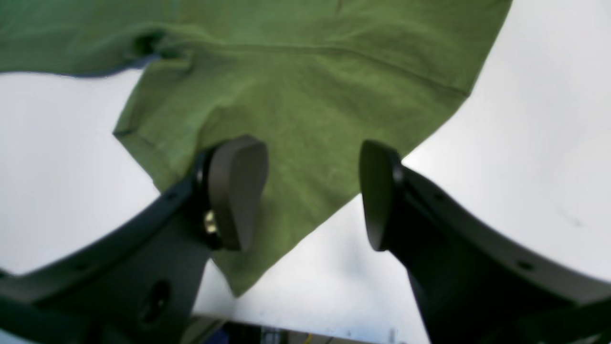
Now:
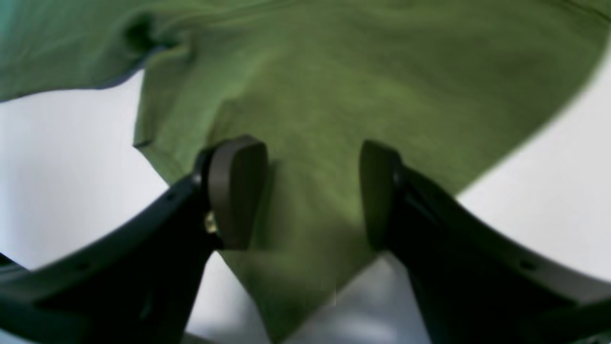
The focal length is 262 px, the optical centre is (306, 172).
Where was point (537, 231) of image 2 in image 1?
hidden
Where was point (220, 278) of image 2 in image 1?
hidden
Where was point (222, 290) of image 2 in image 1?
hidden
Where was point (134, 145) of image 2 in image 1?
[114, 132]
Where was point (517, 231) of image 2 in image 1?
hidden
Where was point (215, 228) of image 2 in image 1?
on the gripper
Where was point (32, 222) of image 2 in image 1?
out of view
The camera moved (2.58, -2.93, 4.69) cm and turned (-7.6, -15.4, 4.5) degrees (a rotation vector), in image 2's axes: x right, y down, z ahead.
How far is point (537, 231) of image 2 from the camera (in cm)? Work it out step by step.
Same point in image 1: hidden, so can't triangulate
Depth: about 10.6 cm
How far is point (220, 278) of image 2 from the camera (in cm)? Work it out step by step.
Same point in image 1: hidden, so can't triangulate
Depth: about 16.7 cm
